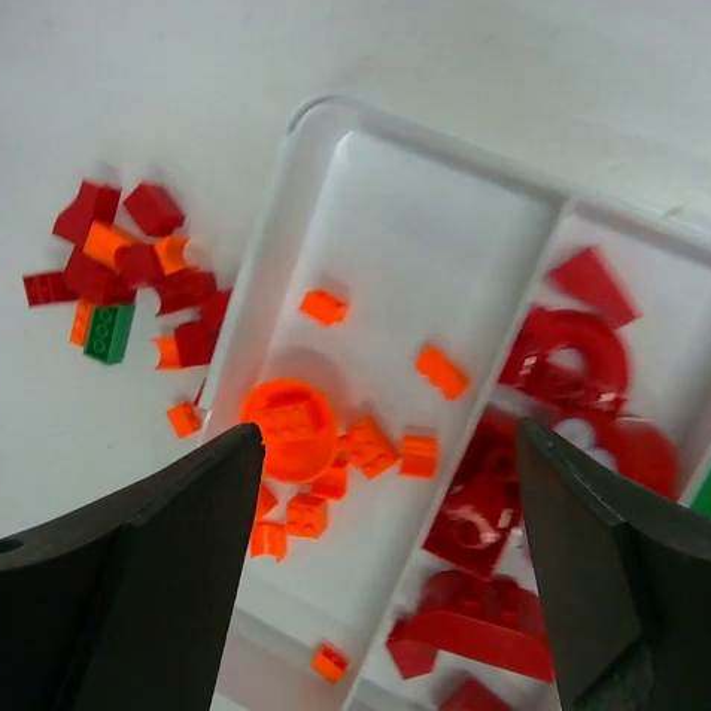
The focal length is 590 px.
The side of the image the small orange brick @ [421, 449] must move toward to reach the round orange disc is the left.
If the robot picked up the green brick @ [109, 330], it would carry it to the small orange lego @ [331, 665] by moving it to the right in the frame.
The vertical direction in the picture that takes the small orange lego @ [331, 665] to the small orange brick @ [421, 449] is up.
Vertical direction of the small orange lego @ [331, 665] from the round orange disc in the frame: down
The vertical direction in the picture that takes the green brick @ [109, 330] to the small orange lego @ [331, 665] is down.
